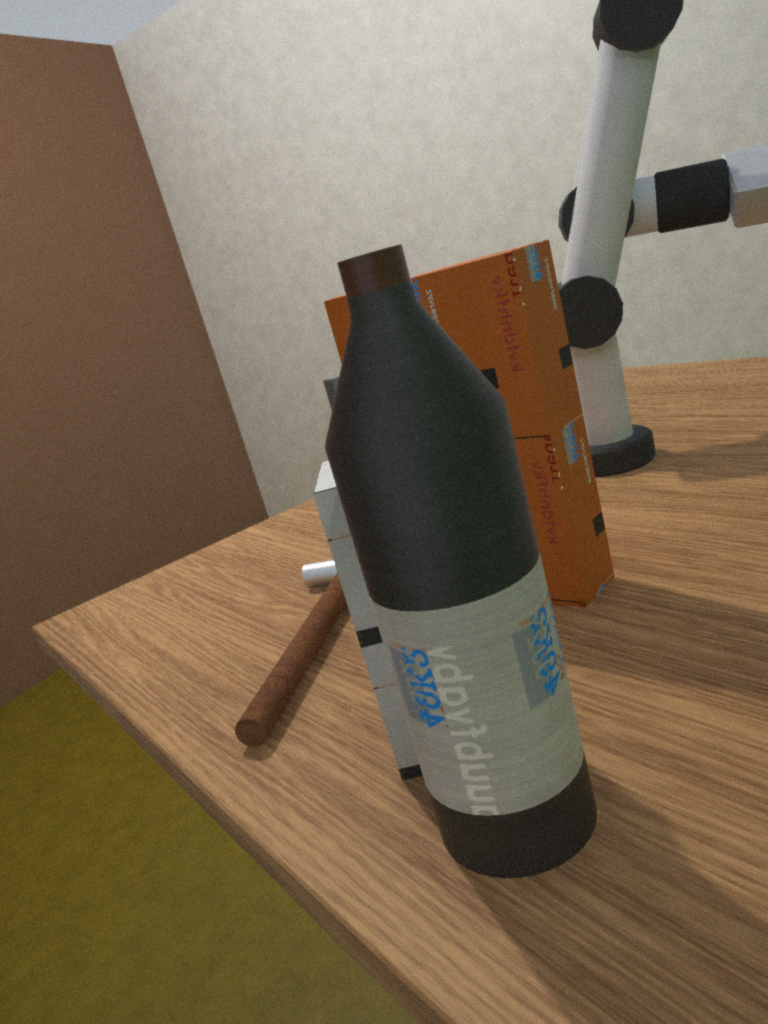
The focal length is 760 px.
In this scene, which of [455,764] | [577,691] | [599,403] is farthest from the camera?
[599,403]

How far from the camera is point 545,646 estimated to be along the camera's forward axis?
36.7cm

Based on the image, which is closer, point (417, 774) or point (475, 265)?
point (417, 774)

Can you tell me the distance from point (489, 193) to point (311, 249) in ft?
2.950

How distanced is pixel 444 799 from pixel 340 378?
0.219 metres

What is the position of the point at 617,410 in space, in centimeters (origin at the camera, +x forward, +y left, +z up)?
(92.9, -28.4, 12.3)

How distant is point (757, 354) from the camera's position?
8.872 feet

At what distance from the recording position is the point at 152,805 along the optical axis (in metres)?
2.097

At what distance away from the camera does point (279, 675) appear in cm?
61.6

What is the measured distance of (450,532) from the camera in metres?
0.333

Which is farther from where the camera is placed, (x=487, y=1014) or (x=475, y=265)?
(x=475, y=265)

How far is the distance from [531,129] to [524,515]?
2.856 meters

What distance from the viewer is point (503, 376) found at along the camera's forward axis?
598 mm

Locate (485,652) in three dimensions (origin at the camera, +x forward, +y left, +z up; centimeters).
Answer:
(35.1, -4.7, -6.4)

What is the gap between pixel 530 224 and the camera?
2933 millimetres

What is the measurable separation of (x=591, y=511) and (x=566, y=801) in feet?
1.009

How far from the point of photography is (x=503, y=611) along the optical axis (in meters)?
0.348
